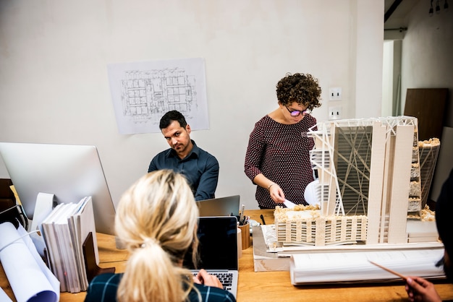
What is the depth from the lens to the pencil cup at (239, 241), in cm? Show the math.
Edges: (239, 228), (239, 258)
True span parallel to the image plane ≈ 13.2 cm
Span in the image = 258 - 228 = 30 px
Focal length ≈ 340 px
Depth = focal length · true span / span in the image = 340 · 13.2 / 30 = 149.6 cm
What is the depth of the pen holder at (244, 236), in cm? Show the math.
Edges: (243, 224), (247, 248)
True span parallel to the image plane ≈ 10.9 cm
Span in the image = √((247 - 243)² + (248 - 224)²) = 24 px
Depth = focal length · true span / span in the image = 340 · 10.9 / 24 = 154.4 cm
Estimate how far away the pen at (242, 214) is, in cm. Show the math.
Edges: (243, 204), (241, 224)
True span parallel to the image plane ≈ 9.5 cm
Span in the image = √((243 - 241)² + (224 - 204)²) = 20 px
Depth = focal length · true span / span in the image = 340 · 9.5 / 20 = 161.5 cm
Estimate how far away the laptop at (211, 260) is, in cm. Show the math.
Edges: (235, 216), (235, 297)
True span parallel to the image plane ≈ 31.9 cm
Span in the image = 297 - 216 = 81 px
Depth = focal length · true span / span in the image = 340 · 31.9 / 81 = 133.9 cm
